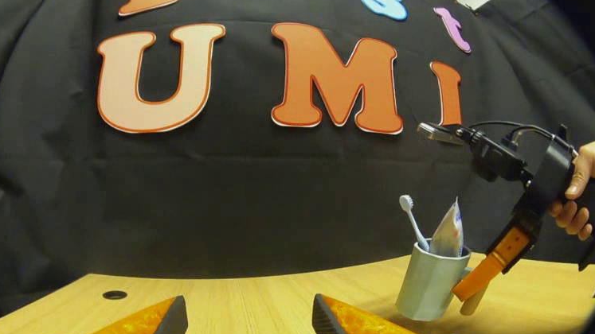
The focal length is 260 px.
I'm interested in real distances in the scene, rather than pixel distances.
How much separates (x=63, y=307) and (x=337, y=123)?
0.807 metres

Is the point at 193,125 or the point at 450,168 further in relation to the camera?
the point at 450,168

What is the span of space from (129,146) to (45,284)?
20.09 inches

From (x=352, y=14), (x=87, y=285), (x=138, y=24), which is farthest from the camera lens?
(x=352, y=14)

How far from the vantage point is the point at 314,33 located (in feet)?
2.169

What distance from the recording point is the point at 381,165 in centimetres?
72.1

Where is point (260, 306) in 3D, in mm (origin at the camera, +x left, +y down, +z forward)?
(59, 305, 422)

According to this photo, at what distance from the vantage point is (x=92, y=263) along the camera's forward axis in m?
0.468

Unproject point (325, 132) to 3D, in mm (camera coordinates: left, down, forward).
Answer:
(-75, -103, 665)

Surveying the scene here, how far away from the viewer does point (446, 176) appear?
2.625 ft

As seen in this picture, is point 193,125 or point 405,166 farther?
point 405,166

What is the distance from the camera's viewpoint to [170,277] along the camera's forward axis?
0.535m

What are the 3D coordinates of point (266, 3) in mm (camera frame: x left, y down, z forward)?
(58, -569, 626)

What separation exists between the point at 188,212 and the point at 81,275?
40.1 cm

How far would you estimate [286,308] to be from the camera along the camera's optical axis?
0.416 meters

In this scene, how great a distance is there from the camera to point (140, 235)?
52.0 centimetres

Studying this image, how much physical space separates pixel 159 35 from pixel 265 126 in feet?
1.347

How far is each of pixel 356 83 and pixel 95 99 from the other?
0.714 metres

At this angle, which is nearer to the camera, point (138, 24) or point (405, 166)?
point (138, 24)

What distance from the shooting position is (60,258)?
410 mm

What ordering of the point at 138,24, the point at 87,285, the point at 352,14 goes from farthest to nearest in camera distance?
1. the point at 352,14
2. the point at 138,24
3. the point at 87,285

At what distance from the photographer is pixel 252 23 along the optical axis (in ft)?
1.991

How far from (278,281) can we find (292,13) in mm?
855
